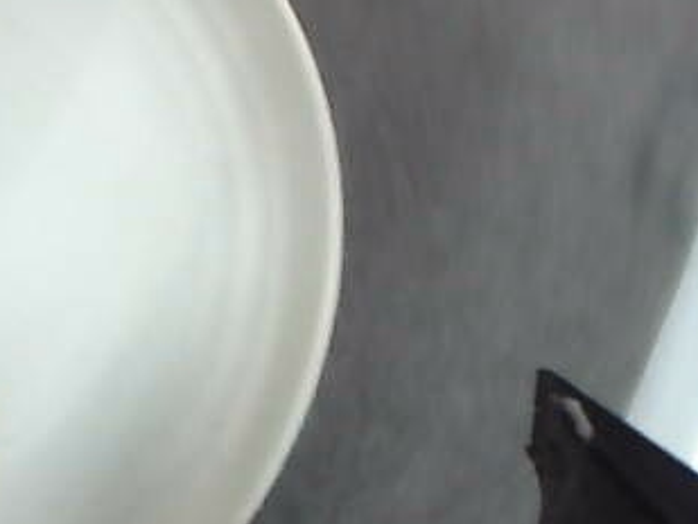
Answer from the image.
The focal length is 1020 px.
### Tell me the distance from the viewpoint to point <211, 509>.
8.4 inches.

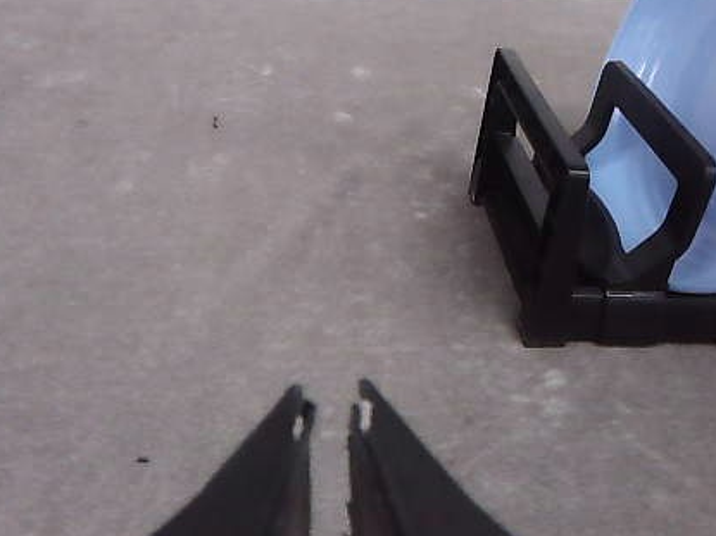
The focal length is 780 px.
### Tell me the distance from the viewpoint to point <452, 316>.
13.0 inches.

